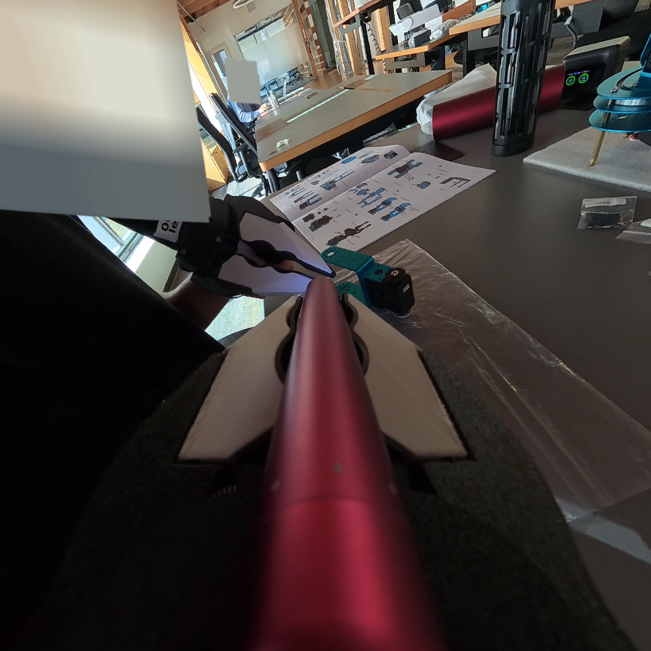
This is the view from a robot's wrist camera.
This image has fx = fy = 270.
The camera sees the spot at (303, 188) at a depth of 64.4 centimeters.
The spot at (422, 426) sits 6.9 centimeters from the camera.
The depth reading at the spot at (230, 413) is 7.3 centimeters.
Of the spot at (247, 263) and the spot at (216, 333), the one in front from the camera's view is the spot at (247, 263).
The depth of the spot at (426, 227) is 37.7 centimeters.
